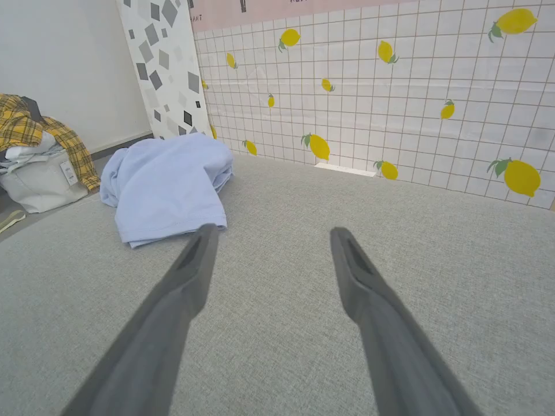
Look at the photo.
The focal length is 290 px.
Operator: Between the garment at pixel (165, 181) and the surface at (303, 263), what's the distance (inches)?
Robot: 8.2 in
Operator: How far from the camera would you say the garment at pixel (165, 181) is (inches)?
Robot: 14.2 in
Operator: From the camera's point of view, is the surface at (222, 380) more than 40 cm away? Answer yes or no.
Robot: no
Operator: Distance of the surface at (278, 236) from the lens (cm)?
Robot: 32.0 cm
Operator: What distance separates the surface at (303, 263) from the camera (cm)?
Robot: 28.0 cm
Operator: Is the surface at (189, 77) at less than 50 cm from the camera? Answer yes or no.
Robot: no
